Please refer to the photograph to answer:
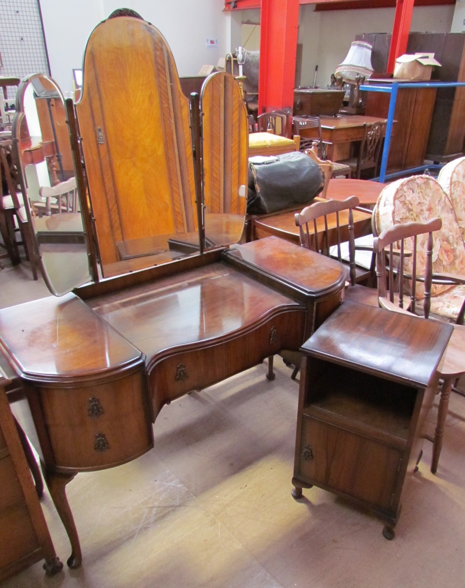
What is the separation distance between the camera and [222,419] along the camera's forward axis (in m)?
2.10

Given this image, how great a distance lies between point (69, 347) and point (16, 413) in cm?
31

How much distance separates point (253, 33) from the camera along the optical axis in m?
8.35

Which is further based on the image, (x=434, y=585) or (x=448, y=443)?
(x=448, y=443)

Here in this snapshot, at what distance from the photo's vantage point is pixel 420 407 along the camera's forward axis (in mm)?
1336

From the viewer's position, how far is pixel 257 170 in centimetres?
237

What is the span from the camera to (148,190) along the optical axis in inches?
62.7

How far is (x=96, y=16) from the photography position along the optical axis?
20.6ft

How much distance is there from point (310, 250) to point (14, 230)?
10.1ft

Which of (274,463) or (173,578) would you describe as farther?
(274,463)

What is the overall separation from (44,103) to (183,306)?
758 mm

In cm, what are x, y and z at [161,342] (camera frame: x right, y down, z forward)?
(-22, 15, 133)

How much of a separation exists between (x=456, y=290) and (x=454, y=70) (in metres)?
5.51

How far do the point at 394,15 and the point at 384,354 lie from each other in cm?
911

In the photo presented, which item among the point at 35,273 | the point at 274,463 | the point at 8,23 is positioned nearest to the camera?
the point at 274,463

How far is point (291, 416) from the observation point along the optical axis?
213cm

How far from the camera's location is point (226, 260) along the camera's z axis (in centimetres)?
186

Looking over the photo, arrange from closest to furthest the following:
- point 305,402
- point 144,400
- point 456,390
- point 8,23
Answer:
point 144,400 < point 305,402 < point 456,390 < point 8,23

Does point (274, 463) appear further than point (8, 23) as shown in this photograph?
No

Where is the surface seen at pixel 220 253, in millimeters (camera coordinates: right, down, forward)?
(-51, -172, 1867)

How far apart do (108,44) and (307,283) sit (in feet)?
3.37

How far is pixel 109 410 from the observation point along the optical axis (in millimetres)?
1195

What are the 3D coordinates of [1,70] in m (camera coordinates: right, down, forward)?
(-2.86, -2.76, 5.39)
